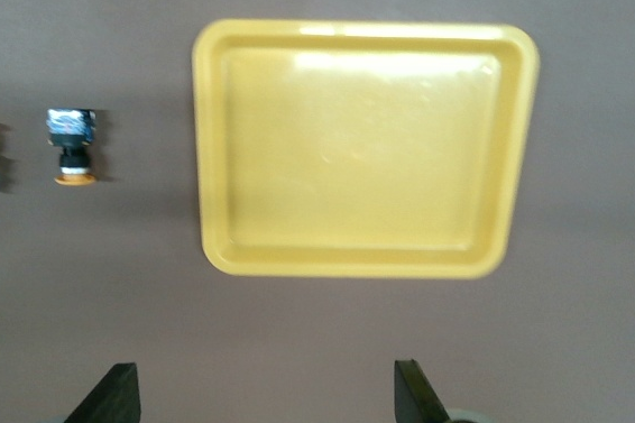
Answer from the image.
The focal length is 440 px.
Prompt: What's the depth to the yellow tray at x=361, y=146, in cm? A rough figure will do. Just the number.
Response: 47

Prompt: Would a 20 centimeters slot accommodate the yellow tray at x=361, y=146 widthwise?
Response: No.

